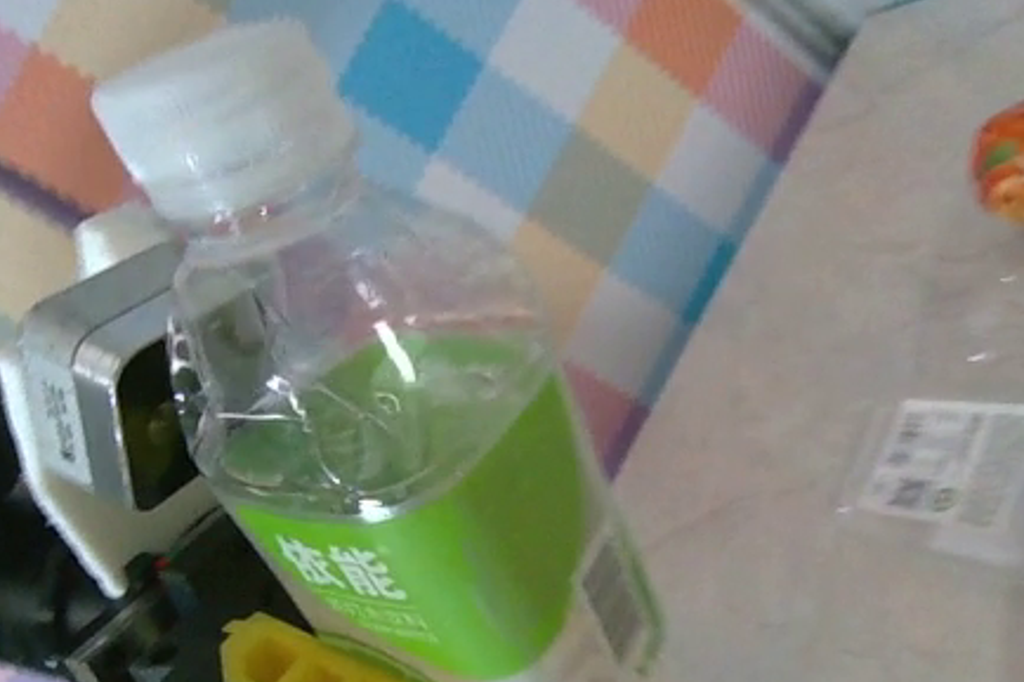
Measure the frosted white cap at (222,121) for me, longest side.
Around 3.2 cm long.
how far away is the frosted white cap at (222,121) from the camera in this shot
The camera is 13.0 cm from the frosted white cap at (222,121).
